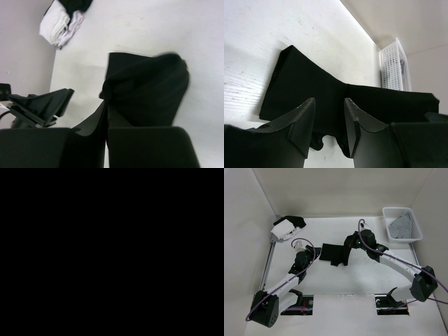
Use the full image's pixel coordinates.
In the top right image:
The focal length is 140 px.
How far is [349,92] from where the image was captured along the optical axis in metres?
0.359

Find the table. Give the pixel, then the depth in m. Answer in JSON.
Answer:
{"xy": [276, 28], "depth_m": 0.268}

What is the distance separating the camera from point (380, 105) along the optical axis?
297 millimetres

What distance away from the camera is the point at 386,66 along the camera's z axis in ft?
2.281

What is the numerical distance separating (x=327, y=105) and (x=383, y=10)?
489 mm

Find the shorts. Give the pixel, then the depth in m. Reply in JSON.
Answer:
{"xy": [304, 87], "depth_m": 0.283}

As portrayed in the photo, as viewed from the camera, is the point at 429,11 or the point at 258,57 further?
the point at 429,11

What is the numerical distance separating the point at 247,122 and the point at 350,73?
336mm

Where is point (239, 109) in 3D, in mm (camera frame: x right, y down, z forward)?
(-138, 35, 198)

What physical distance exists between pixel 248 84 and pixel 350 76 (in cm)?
32.1

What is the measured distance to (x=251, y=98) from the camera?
213 millimetres

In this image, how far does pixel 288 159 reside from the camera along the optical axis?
0.230 feet

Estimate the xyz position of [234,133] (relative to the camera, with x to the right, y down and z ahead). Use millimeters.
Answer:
(-26, 12, 35)

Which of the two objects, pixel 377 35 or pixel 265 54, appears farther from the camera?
pixel 377 35

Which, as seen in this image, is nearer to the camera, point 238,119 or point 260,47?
point 238,119

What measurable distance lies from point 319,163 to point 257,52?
10.13 inches

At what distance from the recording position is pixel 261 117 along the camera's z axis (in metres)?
0.216

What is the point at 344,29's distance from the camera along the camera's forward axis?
19.11 inches

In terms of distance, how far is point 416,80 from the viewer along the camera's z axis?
0.805 m
